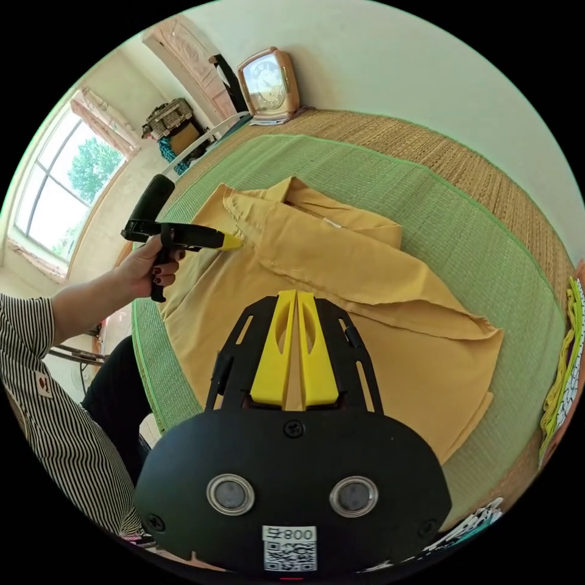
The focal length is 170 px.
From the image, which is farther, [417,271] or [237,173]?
[237,173]

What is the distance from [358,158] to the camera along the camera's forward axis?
10.95 inches

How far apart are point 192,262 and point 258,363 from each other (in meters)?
0.333

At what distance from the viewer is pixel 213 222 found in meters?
0.346

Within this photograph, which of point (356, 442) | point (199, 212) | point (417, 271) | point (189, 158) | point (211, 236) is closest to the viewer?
point (356, 442)

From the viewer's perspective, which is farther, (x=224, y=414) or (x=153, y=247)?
(x=153, y=247)

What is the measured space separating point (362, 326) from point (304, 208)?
0.205m

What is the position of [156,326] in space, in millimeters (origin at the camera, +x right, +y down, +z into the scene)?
(-310, 65, 307)

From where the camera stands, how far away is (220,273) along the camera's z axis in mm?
274

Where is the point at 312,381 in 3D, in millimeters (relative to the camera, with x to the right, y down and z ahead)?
(7, 34, 65)

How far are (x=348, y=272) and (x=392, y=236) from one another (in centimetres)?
7.7

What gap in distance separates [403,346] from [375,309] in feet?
0.179

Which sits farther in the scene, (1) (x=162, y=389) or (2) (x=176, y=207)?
(2) (x=176, y=207)

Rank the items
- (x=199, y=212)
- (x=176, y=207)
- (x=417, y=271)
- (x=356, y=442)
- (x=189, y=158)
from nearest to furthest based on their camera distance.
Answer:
(x=356, y=442)
(x=417, y=271)
(x=199, y=212)
(x=176, y=207)
(x=189, y=158)

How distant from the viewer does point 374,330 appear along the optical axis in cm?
18.4

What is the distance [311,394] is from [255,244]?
248 mm

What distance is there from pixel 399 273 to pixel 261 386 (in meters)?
0.181

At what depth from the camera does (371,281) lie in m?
0.186

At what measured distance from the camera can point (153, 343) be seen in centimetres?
29.3

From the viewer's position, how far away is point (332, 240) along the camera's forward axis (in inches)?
7.78

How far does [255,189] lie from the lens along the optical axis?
345 millimetres

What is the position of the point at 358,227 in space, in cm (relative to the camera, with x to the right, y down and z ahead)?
(8.9, -9.8, 21.9)

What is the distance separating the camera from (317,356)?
7.5cm
